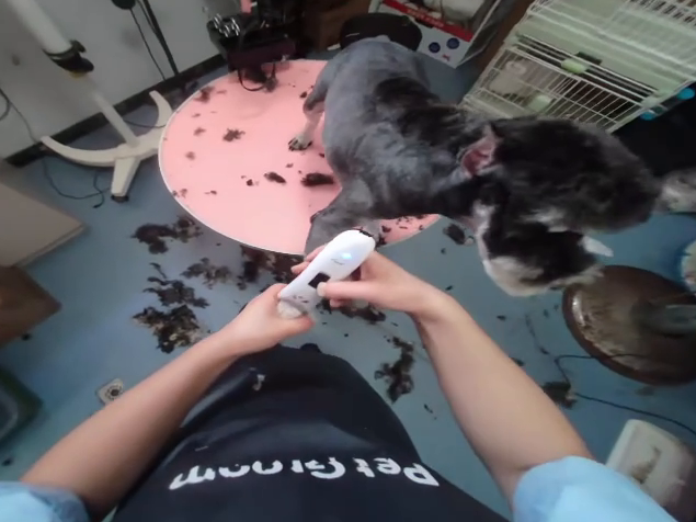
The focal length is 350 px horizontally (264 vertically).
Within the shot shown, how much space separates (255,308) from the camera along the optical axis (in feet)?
1.358

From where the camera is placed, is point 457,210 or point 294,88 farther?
point 294,88

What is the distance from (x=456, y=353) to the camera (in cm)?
36.0

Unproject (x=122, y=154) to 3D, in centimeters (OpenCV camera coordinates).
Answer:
(-97.7, -61.0, 131.3)

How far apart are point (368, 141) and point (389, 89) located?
10.2cm

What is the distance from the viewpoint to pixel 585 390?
59.81 inches

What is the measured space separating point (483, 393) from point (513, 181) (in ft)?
0.818

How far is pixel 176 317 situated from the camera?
137.8cm

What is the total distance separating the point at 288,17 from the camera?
135.2 centimetres

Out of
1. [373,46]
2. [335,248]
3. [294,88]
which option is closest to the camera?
[335,248]

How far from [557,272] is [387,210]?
0.546ft

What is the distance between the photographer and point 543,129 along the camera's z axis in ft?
0.903

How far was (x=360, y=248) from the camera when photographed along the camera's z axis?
317mm

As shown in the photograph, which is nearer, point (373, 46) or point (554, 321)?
point (373, 46)

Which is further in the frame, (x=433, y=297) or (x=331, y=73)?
(x=331, y=73)

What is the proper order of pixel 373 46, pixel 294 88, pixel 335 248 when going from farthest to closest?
pixel 294 88 > pixel 373 46 > pixel 335 248

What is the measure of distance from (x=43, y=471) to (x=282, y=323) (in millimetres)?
254

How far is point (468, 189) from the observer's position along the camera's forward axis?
31.9 cm

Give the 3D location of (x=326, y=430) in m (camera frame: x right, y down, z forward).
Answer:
(-0.022, 0.192, 0.327)

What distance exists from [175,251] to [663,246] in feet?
7.642

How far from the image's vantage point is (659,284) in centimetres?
177.3

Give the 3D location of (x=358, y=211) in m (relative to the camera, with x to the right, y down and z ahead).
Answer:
(0.011, -0.076, 0.401)

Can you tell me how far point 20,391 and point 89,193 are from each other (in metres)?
1.112
